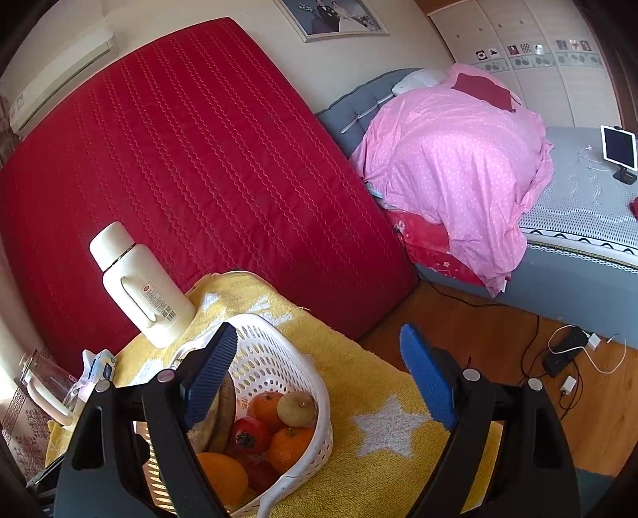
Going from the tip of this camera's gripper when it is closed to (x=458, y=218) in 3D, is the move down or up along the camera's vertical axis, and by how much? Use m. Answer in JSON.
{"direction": "up", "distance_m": 0.195}

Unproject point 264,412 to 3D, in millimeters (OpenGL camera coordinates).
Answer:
(-37, -110, -152)

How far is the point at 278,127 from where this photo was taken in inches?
38.14

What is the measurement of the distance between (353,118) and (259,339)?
1463mm

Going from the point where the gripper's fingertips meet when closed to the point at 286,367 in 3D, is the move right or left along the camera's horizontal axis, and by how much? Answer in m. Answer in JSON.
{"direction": "left", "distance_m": 0.025}

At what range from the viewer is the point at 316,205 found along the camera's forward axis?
1022 mm

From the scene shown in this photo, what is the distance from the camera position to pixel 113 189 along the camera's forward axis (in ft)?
2.358

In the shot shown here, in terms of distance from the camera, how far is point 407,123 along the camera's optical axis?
0.986 metres

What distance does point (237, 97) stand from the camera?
897 millimetres

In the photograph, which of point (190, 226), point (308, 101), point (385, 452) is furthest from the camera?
point (308, 101)

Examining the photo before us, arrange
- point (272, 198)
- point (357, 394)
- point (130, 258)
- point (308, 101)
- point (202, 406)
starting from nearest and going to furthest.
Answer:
point (202, 406)
point (357, 394)
point (130, 258)
point (272, 198)
point (308, 101)

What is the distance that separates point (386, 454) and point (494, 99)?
168.3cm

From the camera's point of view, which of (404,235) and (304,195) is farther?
(404,235)

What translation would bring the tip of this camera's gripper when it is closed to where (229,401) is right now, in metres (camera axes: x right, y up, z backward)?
(-0.059, -0.058, -0.010)

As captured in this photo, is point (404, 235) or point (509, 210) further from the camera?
point (404, 235)

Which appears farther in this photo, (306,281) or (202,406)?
(306,281)

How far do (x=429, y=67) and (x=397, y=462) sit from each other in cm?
302.7

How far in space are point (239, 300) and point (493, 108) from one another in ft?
4.266

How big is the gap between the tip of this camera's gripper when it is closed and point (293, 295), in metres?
0.876

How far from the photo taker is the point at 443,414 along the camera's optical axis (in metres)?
0.063

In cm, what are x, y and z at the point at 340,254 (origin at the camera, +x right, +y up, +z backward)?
(10.7, 2.8, -105.5)

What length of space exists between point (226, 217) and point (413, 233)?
2.694 feet

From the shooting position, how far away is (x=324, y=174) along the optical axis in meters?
1.036

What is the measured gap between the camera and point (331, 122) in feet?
4.086

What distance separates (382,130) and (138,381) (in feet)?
4.724

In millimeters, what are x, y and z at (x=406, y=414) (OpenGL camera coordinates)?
(65, -109, -141)

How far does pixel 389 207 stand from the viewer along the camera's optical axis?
46.07 inches
